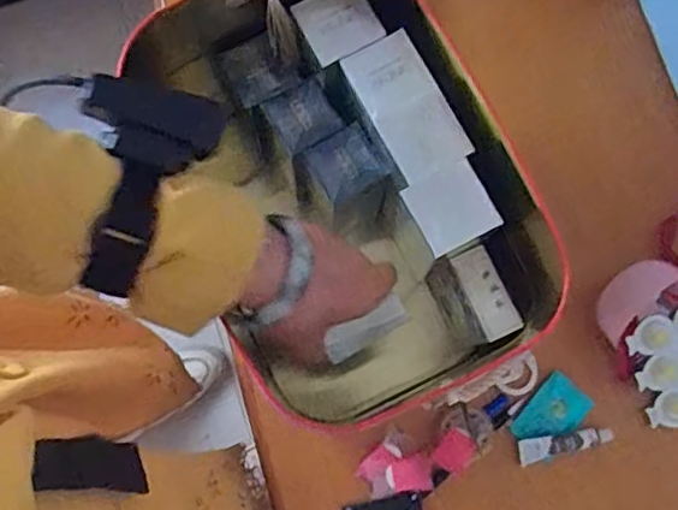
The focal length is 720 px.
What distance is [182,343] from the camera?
49.91 inches

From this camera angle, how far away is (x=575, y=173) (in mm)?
720

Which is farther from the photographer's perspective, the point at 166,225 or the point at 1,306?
the point at 1,306

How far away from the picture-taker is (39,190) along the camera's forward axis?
318 millimetres

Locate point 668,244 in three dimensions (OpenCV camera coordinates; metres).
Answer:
(0.315, -0.010, 0.685)

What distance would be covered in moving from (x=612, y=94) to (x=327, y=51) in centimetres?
35.8

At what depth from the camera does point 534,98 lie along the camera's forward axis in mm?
741

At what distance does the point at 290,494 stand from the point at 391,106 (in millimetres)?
348

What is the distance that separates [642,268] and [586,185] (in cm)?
13.5

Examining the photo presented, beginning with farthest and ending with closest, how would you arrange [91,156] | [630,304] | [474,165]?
[630,304] → [474,165] → [91,156]

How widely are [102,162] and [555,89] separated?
0.534m

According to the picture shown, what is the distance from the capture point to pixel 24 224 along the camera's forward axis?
0.317 m

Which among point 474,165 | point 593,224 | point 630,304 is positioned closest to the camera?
point 474,165

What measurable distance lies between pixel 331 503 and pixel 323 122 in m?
0.330

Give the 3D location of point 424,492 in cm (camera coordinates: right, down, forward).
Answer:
(7.4, 20.5, 61.9)

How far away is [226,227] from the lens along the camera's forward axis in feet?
1.145

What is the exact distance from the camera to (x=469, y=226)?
0.478 metres

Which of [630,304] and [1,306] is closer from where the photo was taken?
[1,306]

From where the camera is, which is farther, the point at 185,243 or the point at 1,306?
the point at 1,306

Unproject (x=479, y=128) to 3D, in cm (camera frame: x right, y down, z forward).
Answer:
(9.7, -8.8, 49.5)

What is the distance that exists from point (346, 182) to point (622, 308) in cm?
26.1

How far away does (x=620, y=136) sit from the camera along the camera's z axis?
71.8cm

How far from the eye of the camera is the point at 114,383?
0.540 metres
